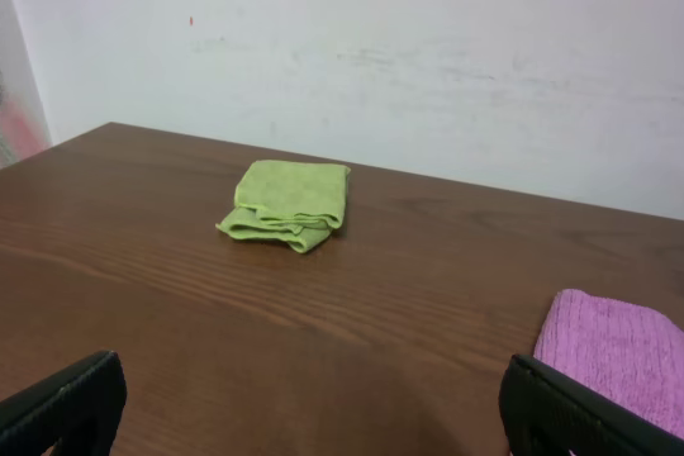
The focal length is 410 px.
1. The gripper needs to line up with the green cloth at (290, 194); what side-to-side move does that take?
0.8 inches to the left
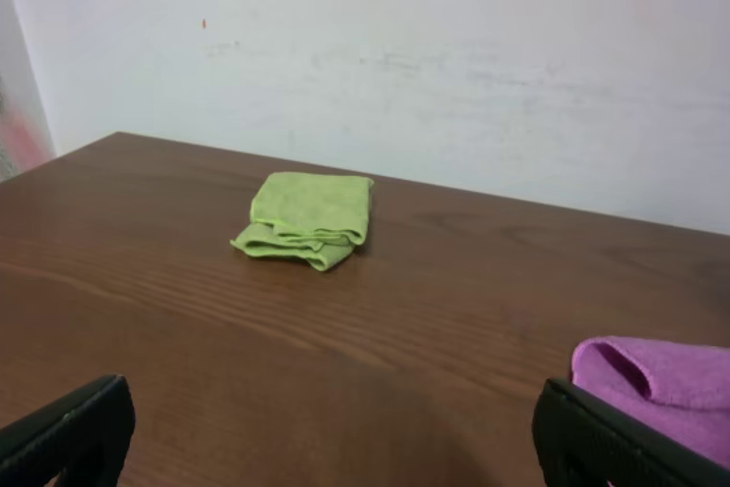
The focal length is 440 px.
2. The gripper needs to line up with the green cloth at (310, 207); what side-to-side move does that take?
0.8 inches to the left
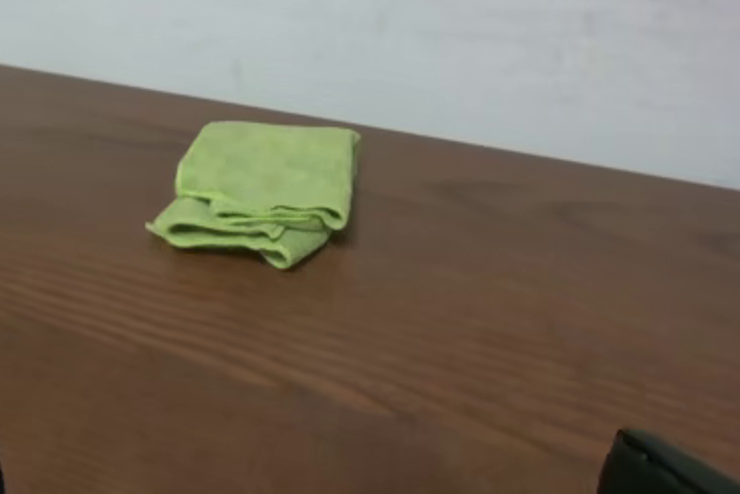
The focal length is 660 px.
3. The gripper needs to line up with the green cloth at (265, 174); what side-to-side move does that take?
0.8 inches to the left
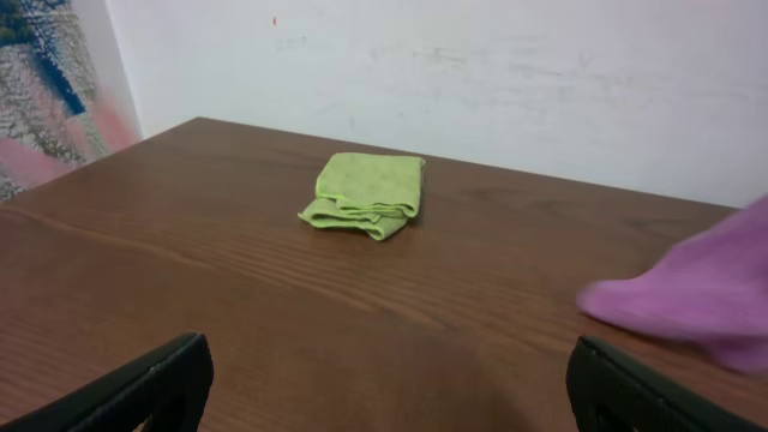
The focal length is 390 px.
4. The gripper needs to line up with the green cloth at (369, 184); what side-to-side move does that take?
0.8 inches to the left
